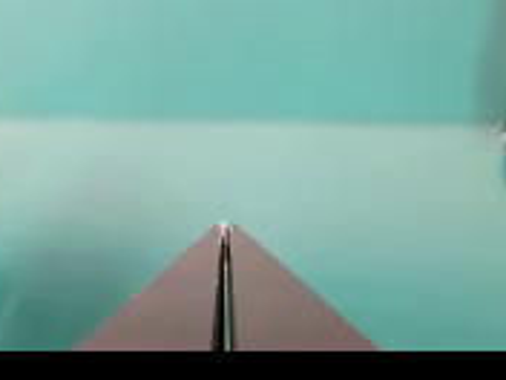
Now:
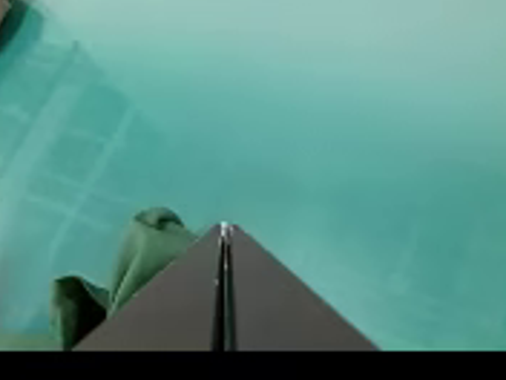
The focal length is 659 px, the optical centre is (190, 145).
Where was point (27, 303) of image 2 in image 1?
out of view
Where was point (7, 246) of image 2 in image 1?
out of view
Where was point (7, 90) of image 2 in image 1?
out of view
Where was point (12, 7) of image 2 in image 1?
out of view
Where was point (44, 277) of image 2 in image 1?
out of view
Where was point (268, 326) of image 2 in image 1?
on the gripper
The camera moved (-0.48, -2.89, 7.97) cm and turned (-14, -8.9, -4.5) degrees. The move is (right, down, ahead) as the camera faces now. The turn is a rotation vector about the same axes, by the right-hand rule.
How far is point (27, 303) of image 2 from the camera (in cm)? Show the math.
Match in image 1: out of view, so can't triangulate
Depth: about 62.3 cm
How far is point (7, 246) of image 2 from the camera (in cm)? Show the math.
Match in image 1: out of view, so can't triangulate
Depth: about 66.5 cm
